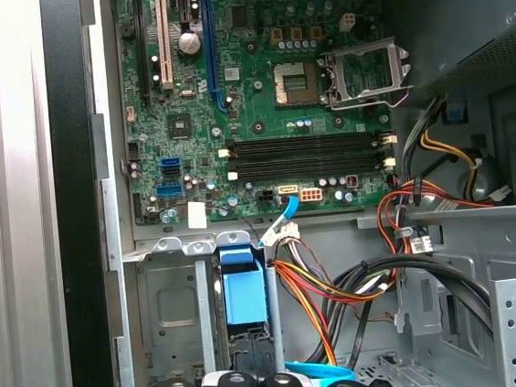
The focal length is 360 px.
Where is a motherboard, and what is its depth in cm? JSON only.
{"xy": [257, 97], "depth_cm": 33.4}
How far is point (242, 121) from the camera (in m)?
0.333
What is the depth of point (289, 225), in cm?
33.7
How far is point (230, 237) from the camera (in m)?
0.190
